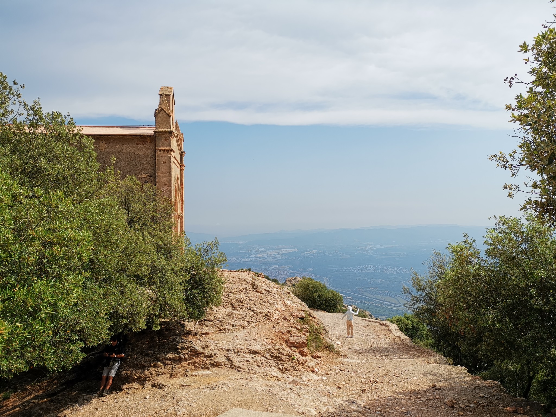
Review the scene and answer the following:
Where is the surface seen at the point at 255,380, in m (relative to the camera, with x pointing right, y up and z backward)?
(-0.78, -5.93, -12.20)

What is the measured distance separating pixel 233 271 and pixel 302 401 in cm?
1226

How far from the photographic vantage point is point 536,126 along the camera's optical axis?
819cm

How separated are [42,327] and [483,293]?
12.1 meters

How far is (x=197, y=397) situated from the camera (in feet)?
34.5

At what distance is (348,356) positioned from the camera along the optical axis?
1831 centimetres

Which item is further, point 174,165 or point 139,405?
point 174,165

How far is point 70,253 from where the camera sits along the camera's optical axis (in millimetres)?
7055

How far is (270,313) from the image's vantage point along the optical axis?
57.7ft

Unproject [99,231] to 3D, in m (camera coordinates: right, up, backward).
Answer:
(-4.87, -0.63, -9.64)

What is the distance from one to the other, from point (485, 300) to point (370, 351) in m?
10.0

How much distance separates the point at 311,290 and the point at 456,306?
25542 millimetres

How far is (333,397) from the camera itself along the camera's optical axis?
12.0 m

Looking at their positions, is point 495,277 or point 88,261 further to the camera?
point 495,277

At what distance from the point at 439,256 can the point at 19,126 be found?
24.9 meters

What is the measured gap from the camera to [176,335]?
14336 mm

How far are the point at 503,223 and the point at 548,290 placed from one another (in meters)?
2.71

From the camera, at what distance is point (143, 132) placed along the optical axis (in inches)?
838

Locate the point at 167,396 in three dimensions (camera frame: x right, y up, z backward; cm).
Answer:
(-346, -586, -1101)

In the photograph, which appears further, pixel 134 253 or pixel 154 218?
pixel 154 218

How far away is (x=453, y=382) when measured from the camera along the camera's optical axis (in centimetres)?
1360

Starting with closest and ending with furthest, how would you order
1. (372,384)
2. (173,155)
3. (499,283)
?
(499,283) → (372,384) → (173,155)

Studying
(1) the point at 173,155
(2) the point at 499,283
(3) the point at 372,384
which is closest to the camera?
(2) the point at 499,283
